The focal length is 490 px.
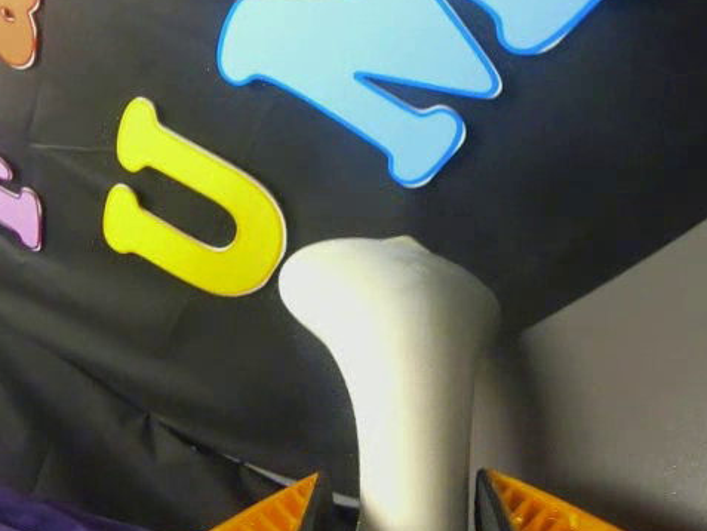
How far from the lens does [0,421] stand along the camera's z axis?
89.0cm

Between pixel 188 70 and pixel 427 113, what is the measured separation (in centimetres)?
29.0

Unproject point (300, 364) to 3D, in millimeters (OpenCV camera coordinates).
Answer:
(-89, 185, 781)

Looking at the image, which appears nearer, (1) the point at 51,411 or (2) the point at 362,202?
(2) the point at 362,202

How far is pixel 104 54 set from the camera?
1.731 ft

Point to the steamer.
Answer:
(402,460)

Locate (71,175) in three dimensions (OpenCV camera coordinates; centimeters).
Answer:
(-46.4, -16.7, 69.0)

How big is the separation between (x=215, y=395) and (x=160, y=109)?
0.598 metres

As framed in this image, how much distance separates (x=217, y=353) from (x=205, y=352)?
0.025 m

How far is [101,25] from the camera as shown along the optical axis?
49.6 centimetres

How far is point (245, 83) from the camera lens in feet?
1.668

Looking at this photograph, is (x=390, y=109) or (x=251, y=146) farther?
(x=251, y=146)

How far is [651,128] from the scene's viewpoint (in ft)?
1.282

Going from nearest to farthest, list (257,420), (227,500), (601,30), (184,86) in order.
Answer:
1. (601,30)
2. (184,86)
3. (257,420)
4. (227,500)

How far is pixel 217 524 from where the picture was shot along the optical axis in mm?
941

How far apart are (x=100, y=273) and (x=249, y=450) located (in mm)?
502

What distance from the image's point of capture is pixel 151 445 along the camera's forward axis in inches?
38.73

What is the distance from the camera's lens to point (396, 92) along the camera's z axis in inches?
18.24
